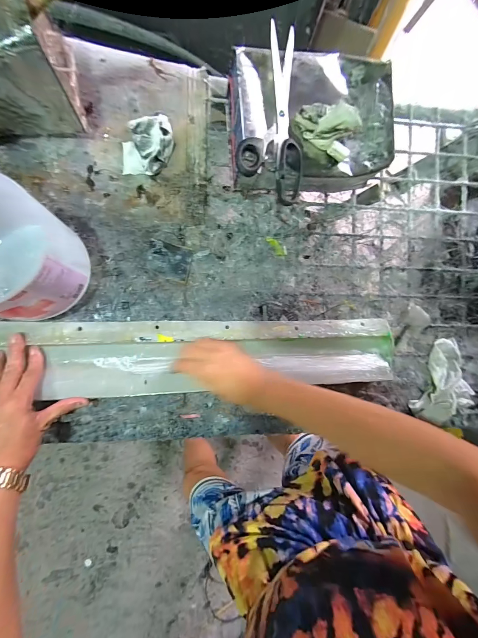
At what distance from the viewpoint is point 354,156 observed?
41.9 centimetres

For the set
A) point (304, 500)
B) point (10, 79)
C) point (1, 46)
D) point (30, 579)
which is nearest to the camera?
point (1, 46)

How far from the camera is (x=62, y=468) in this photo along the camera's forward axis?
1.133 metres

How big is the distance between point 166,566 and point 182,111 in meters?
1.636

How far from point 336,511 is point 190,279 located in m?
0.478

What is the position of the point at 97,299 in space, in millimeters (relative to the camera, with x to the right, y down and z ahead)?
(-223, -31, 435)

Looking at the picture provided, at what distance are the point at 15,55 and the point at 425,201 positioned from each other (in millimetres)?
695

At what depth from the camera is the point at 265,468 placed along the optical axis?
1.335 metres

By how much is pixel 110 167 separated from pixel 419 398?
2.192 feet

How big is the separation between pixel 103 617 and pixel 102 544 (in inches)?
12.80

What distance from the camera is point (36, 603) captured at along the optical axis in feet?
3.665

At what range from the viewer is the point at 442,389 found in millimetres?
493

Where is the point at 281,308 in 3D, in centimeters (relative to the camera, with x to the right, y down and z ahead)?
(7.4, -1.9, 48.3)

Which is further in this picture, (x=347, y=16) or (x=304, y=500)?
(x=347, y=16)

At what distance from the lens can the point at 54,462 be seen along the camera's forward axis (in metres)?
1.126

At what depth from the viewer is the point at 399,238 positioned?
514 millimetres

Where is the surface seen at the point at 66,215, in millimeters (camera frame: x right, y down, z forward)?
(-268, -160, 429)

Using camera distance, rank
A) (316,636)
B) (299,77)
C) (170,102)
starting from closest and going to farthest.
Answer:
1. (316,636)
2. (299,77)
3. (170,102)

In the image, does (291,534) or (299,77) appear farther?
(291,534)

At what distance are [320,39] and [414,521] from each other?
1519 mm

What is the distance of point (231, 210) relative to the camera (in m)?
0.476

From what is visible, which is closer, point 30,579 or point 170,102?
point 170,102

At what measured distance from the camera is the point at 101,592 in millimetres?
1164
